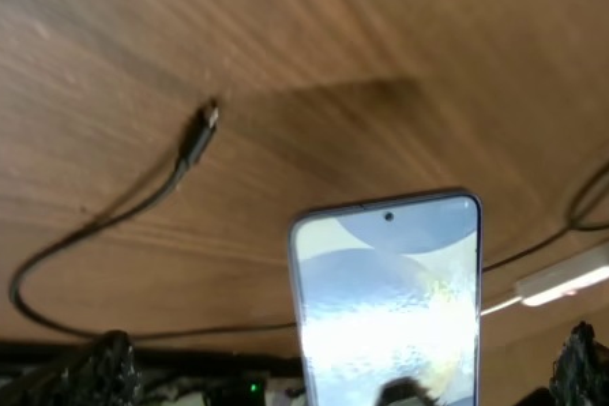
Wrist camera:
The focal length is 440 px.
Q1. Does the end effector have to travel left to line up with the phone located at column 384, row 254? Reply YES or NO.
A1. NO

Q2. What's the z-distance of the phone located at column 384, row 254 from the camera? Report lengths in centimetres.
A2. 16.6 cm

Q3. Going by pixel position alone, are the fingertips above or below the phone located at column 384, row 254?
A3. below

